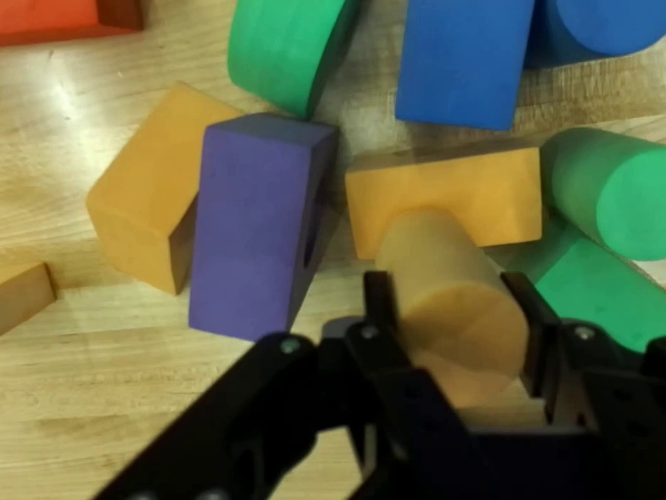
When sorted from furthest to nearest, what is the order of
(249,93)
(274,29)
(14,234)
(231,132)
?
(14,234), (249,93), (274,29), (231,132)

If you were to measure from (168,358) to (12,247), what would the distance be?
0.325 feet

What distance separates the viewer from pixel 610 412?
3.51 inches

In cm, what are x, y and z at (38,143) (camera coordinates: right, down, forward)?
(-14.4, -5.2, 26.1)

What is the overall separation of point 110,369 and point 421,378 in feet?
0.80

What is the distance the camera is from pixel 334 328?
0.466ft

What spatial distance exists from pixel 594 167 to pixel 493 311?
7.0 cm

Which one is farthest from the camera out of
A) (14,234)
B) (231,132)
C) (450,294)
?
(14,234)

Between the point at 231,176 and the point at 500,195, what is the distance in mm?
101

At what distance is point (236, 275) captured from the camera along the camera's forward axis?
0.600 ft

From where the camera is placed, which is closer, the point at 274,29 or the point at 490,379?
the point at 490,379

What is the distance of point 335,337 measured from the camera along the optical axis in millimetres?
133

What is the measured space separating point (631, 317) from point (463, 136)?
0.10m

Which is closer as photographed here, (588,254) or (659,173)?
(659,173)

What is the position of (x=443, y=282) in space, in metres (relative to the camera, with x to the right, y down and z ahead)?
(0.030, 0.009, 0.139)

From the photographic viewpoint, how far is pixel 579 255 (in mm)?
203

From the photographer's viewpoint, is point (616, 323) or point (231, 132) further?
point (616, 323)

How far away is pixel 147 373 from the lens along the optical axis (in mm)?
291

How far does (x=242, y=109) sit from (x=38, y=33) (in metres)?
0.08

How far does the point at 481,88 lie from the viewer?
0.15 meters

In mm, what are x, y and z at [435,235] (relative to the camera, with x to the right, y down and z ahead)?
(34, -5, 173)

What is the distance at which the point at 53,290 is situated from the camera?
0.28 m

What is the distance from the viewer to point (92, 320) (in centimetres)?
28.6
